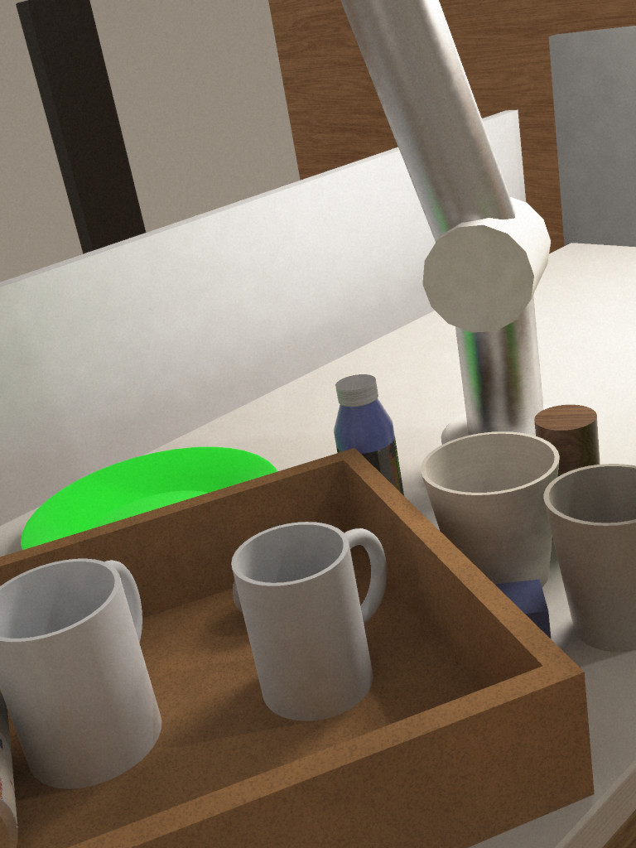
Q1. What's the z-distance of the surface at (x=494, y=657) from the camera (cm)? Round it. Just the number.
A1. 54

Q2. i need the depth for the cup seen at (x=498, y=517)
Answer in cm. Round it. Just the number.
A2. 62

Q3. the camera and the mug seen at (x=309, y=616) more than 80 centimeters apart? Answer yes or no.
A3. No

Q4. Give me the depth of the surface at (x=515, y=696). Answer in cm. Round it. Just the number.
A4. 46

Q5. Need the farther of the surface at (x=138, y=209) and the surface at (x=412, y=683) from the camera.
A5. surface at (x=138, y=209)

Q6. Okay, the surface at (x=333, y=349) versus the surface at (x=216, y=580): which one's closer to the camera?
A6. surface at (x=216, y=580)

